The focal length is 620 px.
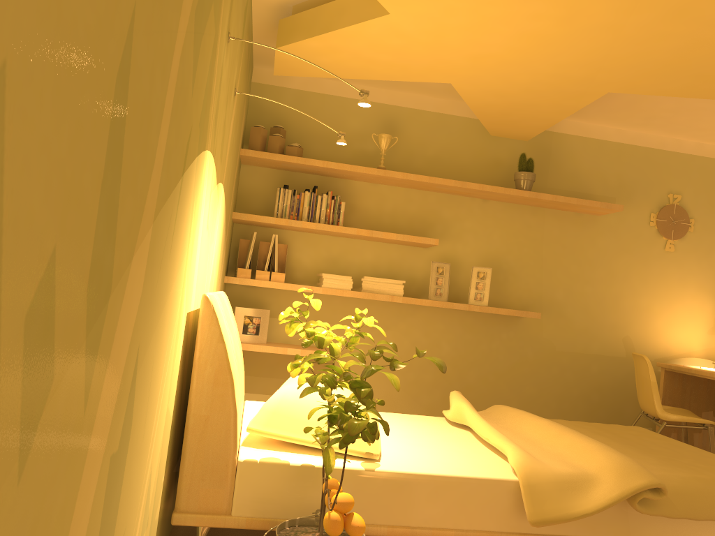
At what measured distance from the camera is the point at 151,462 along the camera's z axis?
1.53m

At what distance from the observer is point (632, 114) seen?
426 centimetres

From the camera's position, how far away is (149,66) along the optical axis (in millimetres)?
963

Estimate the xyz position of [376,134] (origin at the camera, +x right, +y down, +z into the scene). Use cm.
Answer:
(13, -93, 430)

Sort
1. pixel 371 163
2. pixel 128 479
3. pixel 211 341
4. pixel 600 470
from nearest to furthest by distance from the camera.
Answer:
pixel 128 479 → pixel 211 341 → pixel 600 470 → pixel 371 163

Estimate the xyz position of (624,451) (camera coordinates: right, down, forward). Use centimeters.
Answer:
(111, 77, 258)

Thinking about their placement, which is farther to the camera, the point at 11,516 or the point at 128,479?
the point at 128,479

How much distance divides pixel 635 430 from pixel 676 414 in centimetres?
83

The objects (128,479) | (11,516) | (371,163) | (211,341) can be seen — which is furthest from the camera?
(371,163)

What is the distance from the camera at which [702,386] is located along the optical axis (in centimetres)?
445

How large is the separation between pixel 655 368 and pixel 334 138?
9.51 feet

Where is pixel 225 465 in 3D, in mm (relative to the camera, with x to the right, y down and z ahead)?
(-416, 625, 1955)

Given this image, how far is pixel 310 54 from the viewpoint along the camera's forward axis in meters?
3.20

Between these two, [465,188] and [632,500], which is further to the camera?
[465,188]

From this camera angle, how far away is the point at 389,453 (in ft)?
7.40

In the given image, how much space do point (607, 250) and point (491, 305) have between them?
973 mm

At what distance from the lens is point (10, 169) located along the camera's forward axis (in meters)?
0.50

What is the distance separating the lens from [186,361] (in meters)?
2.09

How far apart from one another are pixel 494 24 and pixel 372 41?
60 cm

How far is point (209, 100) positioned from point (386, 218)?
253cm

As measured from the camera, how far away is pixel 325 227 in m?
3.92

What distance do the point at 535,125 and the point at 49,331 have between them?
374 cm
